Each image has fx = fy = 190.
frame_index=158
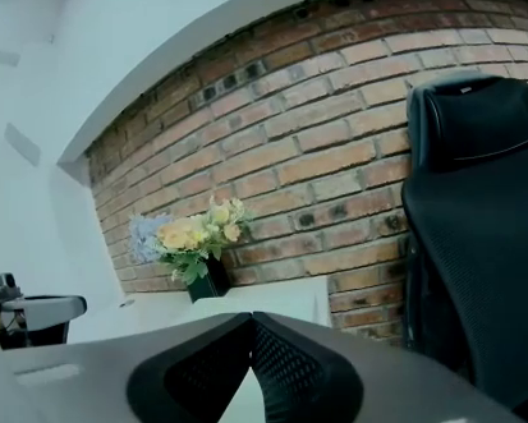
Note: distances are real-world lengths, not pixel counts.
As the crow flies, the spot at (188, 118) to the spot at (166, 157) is 141 mm.
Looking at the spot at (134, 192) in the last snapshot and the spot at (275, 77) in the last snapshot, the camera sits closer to the spot at (275, 77) in the last snapshot.
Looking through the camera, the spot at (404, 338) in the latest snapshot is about 396 mm away.
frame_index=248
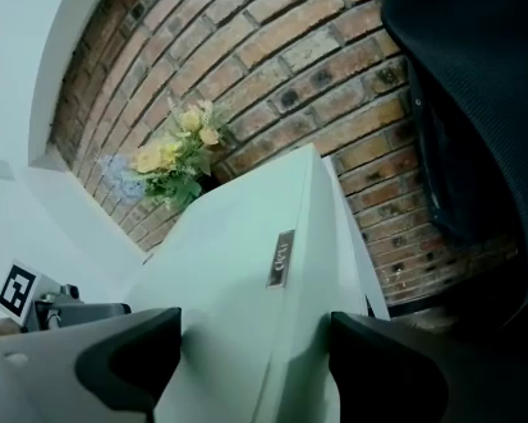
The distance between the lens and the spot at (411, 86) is 270 mm.
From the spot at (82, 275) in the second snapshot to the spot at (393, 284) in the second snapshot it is 1192 mm.
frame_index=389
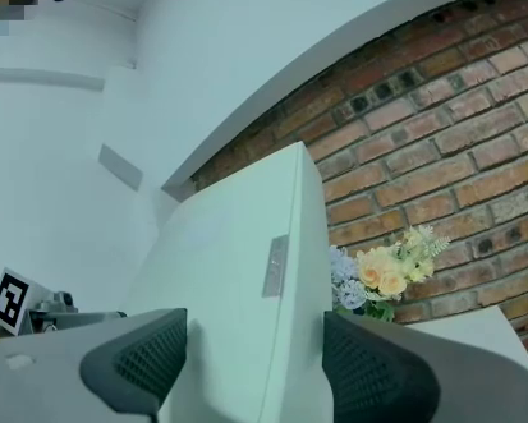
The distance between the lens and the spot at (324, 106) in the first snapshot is 410 mm.
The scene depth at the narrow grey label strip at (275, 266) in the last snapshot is 94 mm.
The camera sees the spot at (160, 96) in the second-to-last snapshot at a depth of 407 mm.
